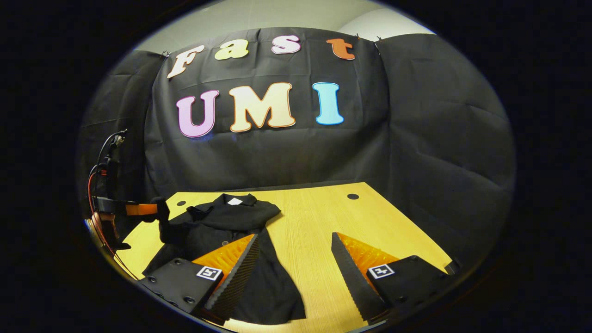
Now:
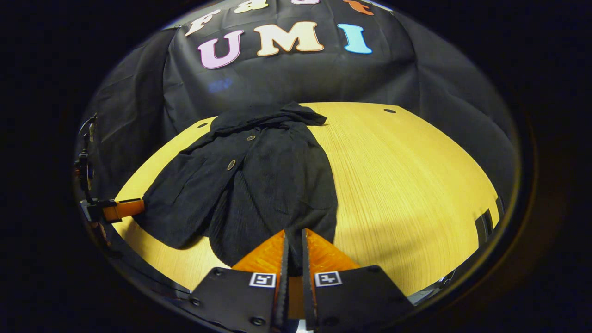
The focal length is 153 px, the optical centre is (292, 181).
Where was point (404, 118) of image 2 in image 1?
[365, 206]
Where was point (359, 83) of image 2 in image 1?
[328, 160]
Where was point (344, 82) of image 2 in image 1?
[313, 161]
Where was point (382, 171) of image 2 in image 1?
[323, 292]
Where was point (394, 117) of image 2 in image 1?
[354, 208]
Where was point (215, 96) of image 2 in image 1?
[192, 170]
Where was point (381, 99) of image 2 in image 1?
[349, 174]
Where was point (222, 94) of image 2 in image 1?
[198, 169]
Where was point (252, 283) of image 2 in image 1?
on the gripper
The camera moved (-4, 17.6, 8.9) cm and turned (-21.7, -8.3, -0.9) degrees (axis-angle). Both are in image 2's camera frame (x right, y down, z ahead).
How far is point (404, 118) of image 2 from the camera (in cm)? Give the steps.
In image 1: (365, 206)
Lens distortion: too large to triangulate
Depth ≈ 38.6 cm
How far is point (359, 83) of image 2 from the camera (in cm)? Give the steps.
In image 1: (328, 160)
Lens distortion: too large to triangulate
Depth ≈ 61.0 cm
